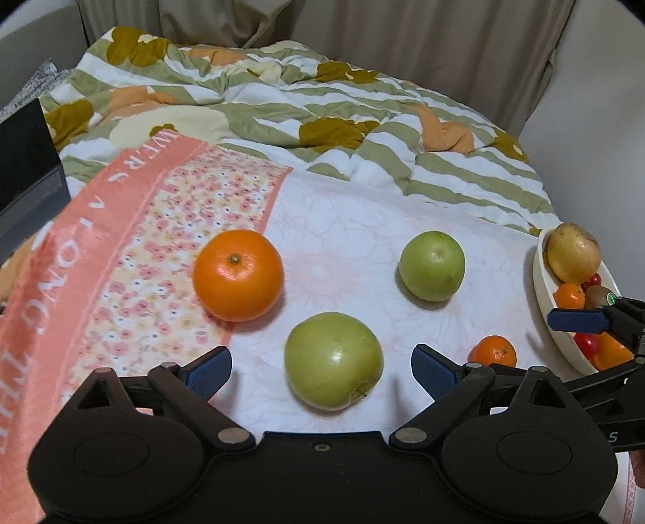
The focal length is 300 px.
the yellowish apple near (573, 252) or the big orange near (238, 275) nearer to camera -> The big orange, by the look of it.
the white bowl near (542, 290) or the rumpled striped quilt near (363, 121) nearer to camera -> The white bowl, by the look of it.
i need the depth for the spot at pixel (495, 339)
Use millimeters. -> About 193 mm from the camera.
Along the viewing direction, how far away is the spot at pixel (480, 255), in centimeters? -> That's 27.1 cm.
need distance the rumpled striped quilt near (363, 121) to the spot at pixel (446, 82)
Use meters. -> It comes to 0.760 m.
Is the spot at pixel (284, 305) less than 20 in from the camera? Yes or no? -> Yes.
